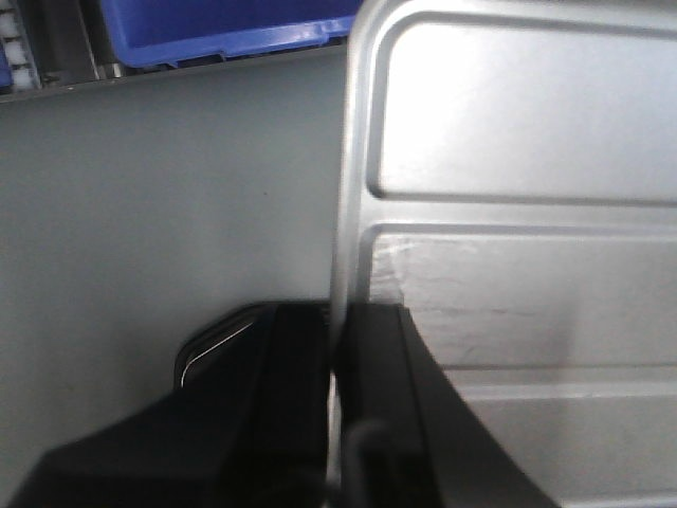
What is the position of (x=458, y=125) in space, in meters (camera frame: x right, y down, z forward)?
(0.030, -0.024, 0.120)

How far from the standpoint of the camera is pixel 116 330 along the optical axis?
3.077ft

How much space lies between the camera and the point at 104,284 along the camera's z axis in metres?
0.94

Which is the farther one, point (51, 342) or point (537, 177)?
point (51, 342)

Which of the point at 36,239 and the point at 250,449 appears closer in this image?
the point at 250,449

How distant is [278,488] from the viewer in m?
0.07

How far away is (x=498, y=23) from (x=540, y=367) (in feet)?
0.29

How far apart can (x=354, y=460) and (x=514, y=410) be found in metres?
0.09

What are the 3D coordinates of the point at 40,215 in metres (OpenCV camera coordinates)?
(-0.516, -0.028, 0.958)

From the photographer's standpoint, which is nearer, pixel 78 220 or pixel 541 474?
pixel 541 474

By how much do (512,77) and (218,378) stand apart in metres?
0.09

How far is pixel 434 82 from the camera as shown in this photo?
11.7cm

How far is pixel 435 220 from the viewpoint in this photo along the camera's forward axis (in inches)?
4.94

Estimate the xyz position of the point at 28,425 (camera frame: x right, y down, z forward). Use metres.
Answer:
(-0.558, 0.365, 0.991)

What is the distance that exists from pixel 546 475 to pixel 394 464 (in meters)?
0.12

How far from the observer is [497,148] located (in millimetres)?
123

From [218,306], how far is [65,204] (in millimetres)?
329

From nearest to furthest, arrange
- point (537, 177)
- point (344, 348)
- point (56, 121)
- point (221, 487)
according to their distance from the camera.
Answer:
point (221, 487) → point (344, 348) → point (537, 177) → point (56, 121)

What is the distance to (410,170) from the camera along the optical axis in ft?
0.40

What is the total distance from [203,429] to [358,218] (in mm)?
66

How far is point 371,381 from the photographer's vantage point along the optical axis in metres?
0.08

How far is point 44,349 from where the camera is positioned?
96.9 centimetres

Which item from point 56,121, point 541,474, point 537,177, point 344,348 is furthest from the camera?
point 56,121
